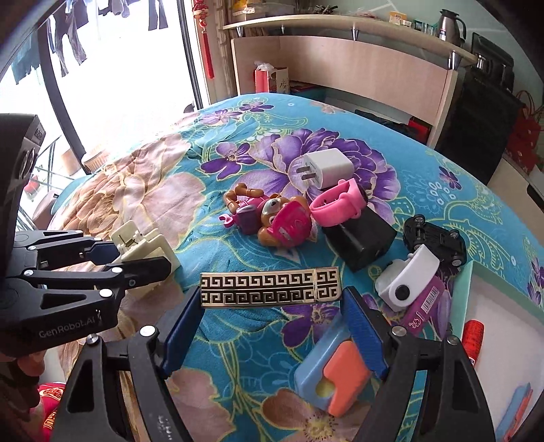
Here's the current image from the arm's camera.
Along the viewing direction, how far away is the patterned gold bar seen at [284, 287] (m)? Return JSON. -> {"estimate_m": 0.110}
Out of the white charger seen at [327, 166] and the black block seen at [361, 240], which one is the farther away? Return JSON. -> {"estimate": "white charger"}
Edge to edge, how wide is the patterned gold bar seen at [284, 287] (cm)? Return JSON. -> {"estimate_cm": 1.9}
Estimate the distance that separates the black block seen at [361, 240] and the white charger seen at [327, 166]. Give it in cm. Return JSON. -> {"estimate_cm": 9.5}
